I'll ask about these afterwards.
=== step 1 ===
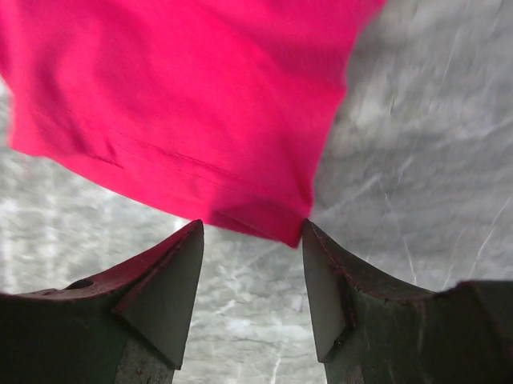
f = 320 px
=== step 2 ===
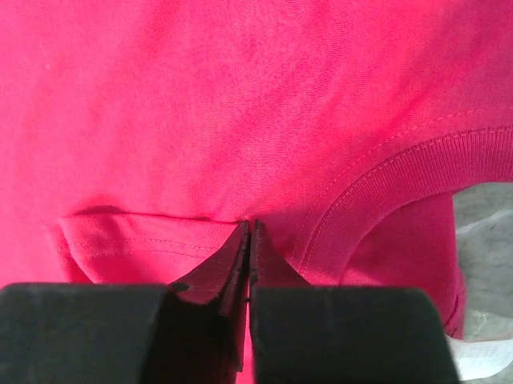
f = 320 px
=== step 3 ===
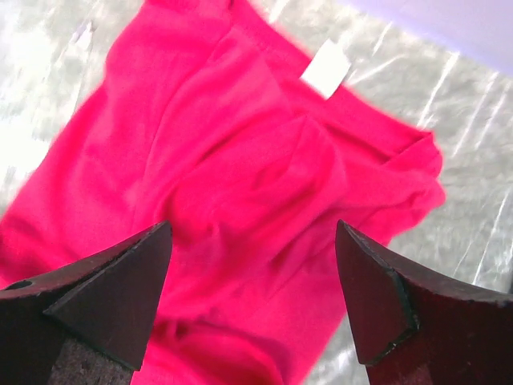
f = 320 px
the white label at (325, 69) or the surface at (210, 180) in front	surface at (210, 180)
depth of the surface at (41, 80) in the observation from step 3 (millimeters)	192
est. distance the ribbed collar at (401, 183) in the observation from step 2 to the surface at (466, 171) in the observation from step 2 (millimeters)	21
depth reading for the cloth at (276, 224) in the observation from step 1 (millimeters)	154
